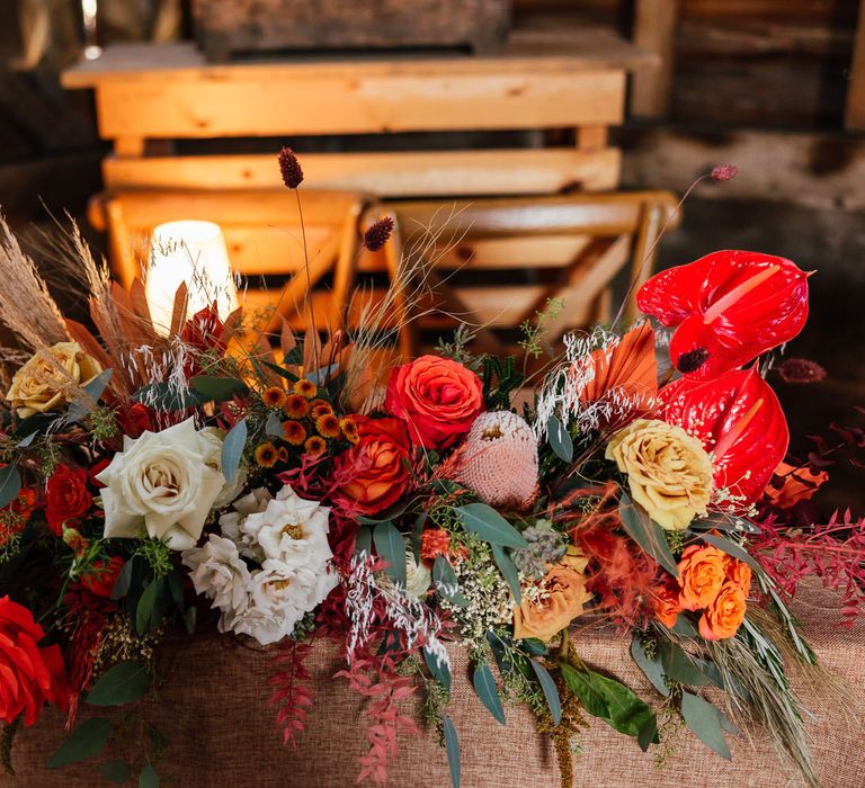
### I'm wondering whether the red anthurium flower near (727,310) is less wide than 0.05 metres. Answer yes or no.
No.

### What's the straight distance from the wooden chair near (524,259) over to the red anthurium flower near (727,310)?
104.7 centimetres.

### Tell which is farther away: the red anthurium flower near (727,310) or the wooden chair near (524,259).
The wooden chair.

